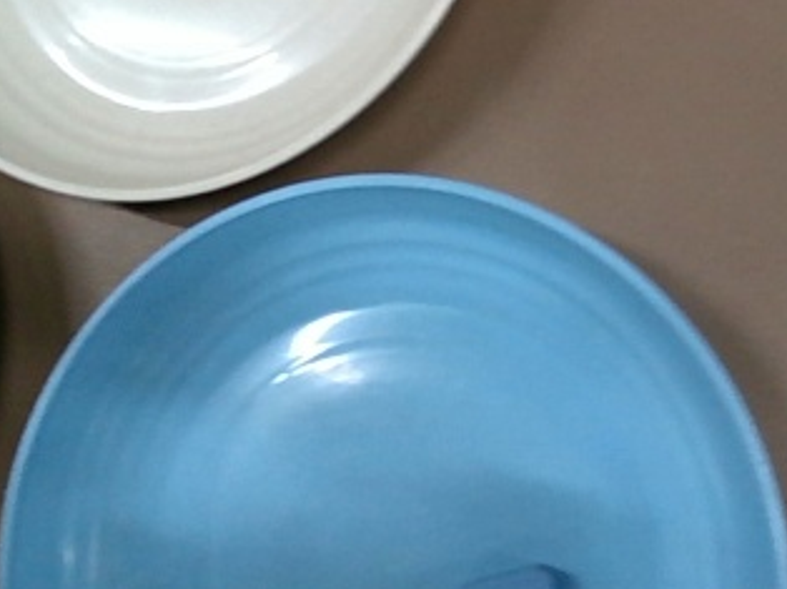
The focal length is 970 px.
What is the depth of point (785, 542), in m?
0.210
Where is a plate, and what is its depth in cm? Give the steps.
Location: (372, 399)
Opposite edges: (3, 520), (783, 520)
Span in pixels = 783 - 3 = 780 px
Actual span: about 19.3 cm
Depth = focal length * actual span / span in pixels = 970 * 19.3 / 780 = 24.0 cm
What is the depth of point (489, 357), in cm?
24.9
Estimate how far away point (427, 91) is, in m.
0.265
